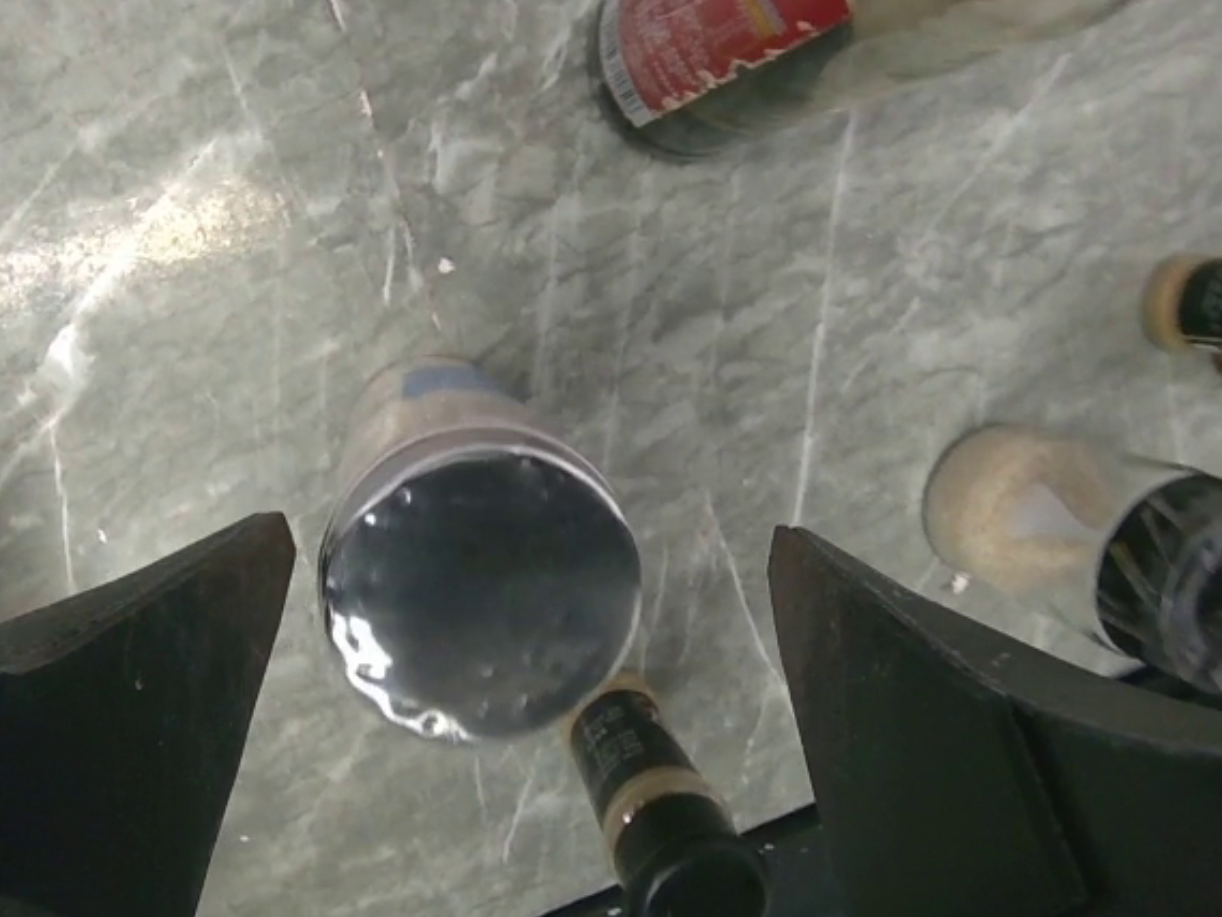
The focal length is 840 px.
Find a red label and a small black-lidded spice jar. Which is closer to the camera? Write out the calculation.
Red label: pixel (726, 18), depth ≈ 17.4 cm
Small black-lidded spice jar: pixel (662, 834), depth ≈ 22.9 cm
Comparison: 17.4 < 22.9
Closer: red label
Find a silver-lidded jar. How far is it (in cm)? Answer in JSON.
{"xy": [482, 593], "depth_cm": 14.6}
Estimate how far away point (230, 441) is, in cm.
27.5
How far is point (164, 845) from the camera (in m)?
0.103
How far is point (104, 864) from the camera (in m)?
0.090
